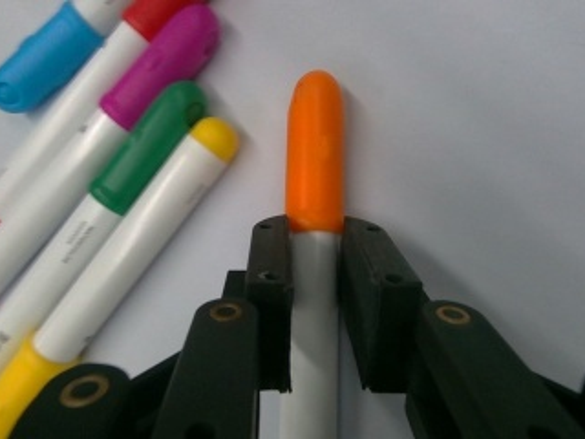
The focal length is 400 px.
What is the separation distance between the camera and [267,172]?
125mm

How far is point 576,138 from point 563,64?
0.021 metres

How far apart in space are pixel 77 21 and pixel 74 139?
4.4 centimetres

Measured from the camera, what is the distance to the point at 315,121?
9.3cm

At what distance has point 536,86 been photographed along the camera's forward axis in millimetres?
110

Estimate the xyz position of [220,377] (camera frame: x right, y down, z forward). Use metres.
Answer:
(-0.010, 0.022, 0.054)

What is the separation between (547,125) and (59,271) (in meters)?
0.150

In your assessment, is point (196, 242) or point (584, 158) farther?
point (196, 242)

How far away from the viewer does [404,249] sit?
0.368 ft

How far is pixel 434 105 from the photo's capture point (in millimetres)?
116

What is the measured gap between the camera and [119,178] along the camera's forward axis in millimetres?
122

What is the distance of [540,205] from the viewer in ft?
0.347

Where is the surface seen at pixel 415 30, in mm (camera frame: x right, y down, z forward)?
(37, -57, 120)

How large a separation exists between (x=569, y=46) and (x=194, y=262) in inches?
4.84

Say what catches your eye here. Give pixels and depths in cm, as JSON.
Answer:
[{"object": "orange marker", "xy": [313, 152], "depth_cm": 9.2}]

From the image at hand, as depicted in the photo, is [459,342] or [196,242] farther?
[196,242]

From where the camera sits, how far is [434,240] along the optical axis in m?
0.111

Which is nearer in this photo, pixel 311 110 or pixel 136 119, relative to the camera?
pixel 311 110
